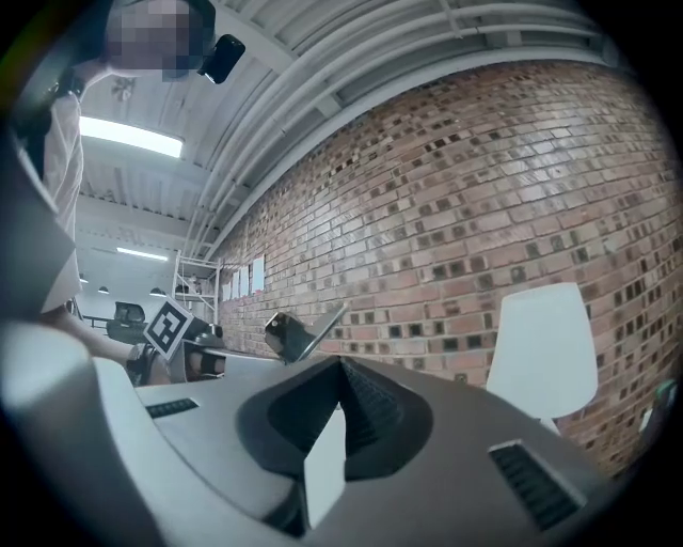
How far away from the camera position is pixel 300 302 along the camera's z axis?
0.861 metres

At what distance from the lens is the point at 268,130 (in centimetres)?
96.4

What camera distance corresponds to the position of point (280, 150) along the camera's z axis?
1.436 metres

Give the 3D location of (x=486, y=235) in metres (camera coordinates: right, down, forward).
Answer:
(0.463, -0.115, 0.403)

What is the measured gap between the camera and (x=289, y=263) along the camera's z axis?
97.1cm

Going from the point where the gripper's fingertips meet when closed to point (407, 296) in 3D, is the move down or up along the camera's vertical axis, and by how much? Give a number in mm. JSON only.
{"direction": "down", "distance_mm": 34}

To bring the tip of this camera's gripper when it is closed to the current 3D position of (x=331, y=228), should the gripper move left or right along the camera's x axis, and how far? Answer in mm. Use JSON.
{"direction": "left", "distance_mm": 41}

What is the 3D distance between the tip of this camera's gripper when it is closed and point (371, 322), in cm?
53.1

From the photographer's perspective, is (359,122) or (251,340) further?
(251,340)

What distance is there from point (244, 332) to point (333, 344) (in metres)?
1.008

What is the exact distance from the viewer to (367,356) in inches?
23.13

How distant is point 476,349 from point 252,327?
4.589ft

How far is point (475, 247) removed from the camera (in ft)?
1.384

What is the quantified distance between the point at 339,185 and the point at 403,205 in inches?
15.81

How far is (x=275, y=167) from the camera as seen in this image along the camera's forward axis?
1401 millimetres

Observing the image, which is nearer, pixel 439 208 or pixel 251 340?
pixel 439 208

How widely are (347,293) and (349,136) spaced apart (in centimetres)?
96.3

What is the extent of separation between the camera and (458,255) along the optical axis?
0.453m

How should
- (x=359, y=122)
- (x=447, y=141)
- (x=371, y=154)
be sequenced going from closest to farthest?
1. (x=447, y=141)
2. (x=371, y=154)
3. (x=359, y=122)

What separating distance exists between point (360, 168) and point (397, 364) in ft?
2.989

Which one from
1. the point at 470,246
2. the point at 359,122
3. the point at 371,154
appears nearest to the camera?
the point at 470,246

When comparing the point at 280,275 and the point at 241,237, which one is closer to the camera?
the point at 280,275

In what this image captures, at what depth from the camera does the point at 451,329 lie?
0.433 metres

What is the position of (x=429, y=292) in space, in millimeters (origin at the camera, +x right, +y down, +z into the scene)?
(296, 68, 495)

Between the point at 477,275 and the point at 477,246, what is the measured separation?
0.303ft

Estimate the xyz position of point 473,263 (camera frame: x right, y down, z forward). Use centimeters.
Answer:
(41.6, -2.6, 42.1)

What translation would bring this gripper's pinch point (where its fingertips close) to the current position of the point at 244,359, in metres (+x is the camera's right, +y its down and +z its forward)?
(-0.100, 0.045, 0.045)
